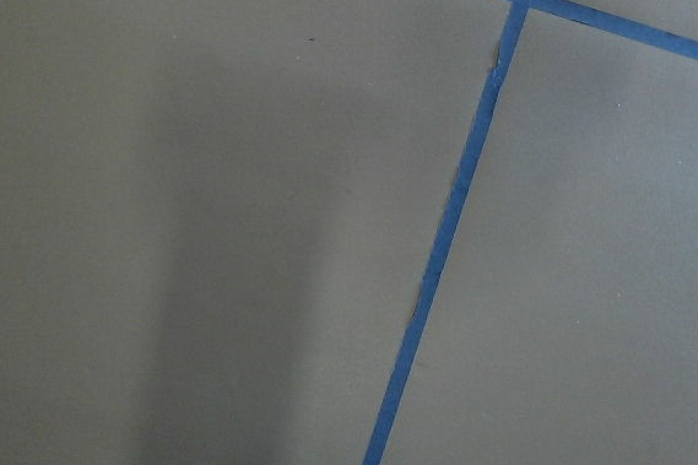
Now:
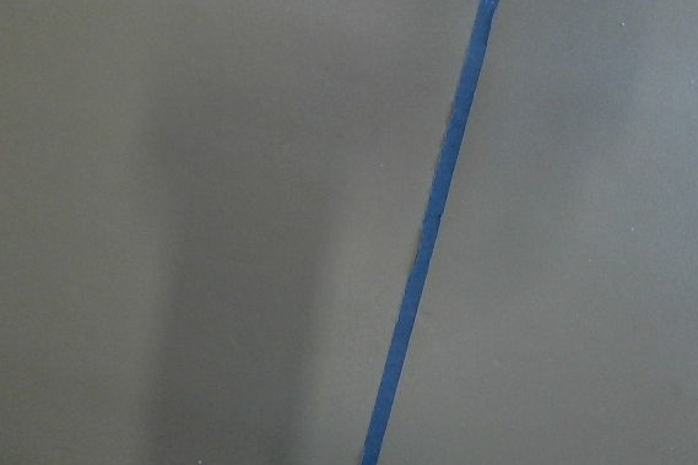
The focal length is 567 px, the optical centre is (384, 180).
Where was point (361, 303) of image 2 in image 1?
[359, 351]
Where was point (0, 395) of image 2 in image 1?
[2, 423]
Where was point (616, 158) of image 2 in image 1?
[606, 228]
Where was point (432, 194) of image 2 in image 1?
[433, 252]
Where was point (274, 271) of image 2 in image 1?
[278, 317]
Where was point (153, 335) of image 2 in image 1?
[157, 372]
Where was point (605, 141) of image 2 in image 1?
[597, 212]
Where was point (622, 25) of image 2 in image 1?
[618, 105]
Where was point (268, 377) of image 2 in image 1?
[265, 418]
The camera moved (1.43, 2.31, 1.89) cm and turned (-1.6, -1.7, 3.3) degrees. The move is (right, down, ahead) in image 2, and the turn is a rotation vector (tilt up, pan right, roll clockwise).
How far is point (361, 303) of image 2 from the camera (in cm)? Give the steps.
Same point in image 1: (359, 351)
Lens distortion: small
Corrected for the turn = (359, 351) rotated by (1.6, 1.7, -3.3) degrees = (385, 334)
Disparity in y = 334 − 303 = 31 px
Pixels from centre = 334 − 180 = 154 px
Depth = (focal length × move down − pixels from centre × move ahead) / disparity = (567 × 2.31 − 154 × 1.89) / 31 = (1309.77 − 291.06) / 31 = 1018.71 / 31 = 32.9 cm
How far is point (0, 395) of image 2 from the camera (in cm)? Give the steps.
Same point in image 1: (2, 423)
Lens distortion: small
Corrected for the turn = (2, 423) rotated by (1.6, 1.7, -3.3) degrees = (44, 421)
Disparity in x = 44 − 0 = 44 px
Pixels from centre = 44 − 384 = -340 px
Depth = (focal length × move right − pixels from centre × move ahead) / disparity = (567 × 1.43 − (-340) × 1.89) / 44 = (810.81 − (-642.6)) / 44 = 1453.41 / 44 = 33.0 cm
